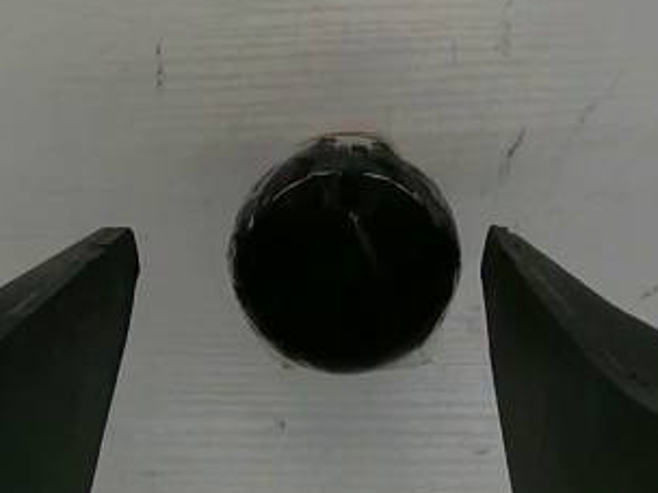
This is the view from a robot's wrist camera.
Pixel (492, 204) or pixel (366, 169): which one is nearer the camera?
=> Pixel (366, 169)
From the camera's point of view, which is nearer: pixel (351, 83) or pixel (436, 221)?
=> Pixel (436, 221)
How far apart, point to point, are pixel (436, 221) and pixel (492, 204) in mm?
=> 111 mm
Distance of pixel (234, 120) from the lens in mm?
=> 249 mm
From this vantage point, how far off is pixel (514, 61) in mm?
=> 245 mm
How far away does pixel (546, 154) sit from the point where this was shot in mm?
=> 250 mm
